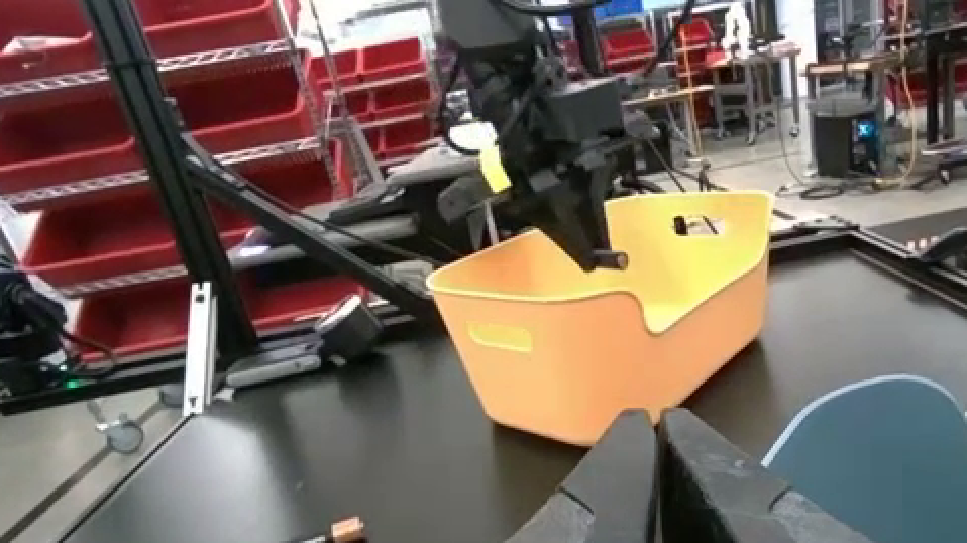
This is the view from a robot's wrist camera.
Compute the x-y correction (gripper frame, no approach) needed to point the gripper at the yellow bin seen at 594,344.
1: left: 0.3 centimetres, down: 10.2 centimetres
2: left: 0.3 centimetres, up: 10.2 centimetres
1: left: 0.3 centimetres, down: 10.2 centimetres
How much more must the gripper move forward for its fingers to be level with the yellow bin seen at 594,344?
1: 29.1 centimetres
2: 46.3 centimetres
1: 29.1 centimetres
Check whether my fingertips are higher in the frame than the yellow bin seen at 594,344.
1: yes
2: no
2: no
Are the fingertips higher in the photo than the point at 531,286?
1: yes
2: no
2: no
